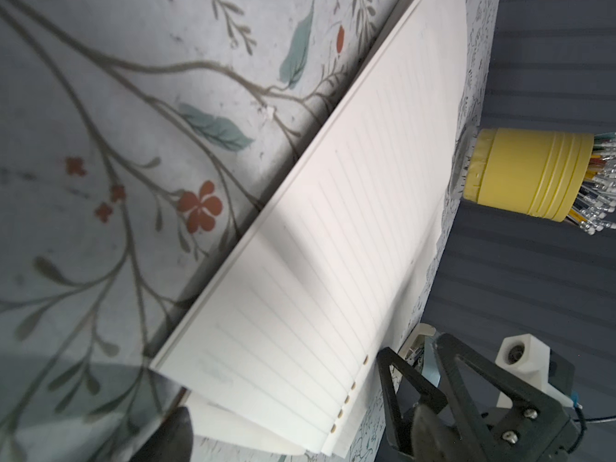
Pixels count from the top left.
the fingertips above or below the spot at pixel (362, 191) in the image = below
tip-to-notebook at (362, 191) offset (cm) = 3.1 to the right, then 4.1 up, then 9.1 forward
